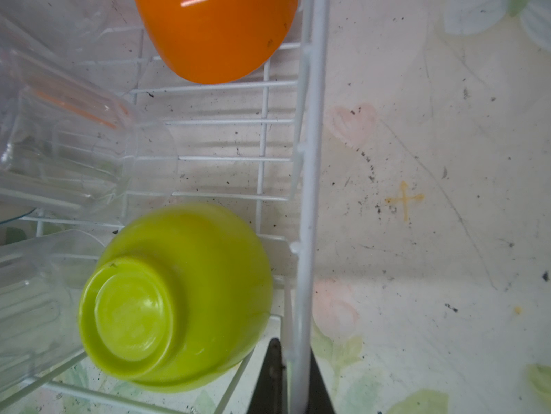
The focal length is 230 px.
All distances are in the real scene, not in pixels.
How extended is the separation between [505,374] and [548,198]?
11.0cm

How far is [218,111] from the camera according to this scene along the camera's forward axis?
205 mm

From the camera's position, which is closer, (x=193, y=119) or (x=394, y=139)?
(x=394, y=139)

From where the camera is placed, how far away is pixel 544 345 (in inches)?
5.17

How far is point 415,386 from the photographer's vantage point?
5.77 inches

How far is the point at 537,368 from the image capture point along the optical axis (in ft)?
0.43

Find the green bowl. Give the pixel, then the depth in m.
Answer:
[176,297], 0.106 m

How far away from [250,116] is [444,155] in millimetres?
150

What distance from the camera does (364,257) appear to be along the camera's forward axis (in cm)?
16.4

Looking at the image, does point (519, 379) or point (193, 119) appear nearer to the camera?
point (519, 379)

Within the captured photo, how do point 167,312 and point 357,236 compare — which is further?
point 357,236

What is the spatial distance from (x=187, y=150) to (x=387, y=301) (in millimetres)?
197

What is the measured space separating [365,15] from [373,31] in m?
0.01

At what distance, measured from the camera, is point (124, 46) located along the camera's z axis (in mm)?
234

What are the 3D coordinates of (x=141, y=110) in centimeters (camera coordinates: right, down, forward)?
(-12.2, -8.1, 22.4)

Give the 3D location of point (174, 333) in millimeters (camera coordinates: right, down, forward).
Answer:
(-44, 53, 103)

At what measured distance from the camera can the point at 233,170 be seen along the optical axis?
197 millimetres

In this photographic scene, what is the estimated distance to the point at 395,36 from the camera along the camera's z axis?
17.5cm
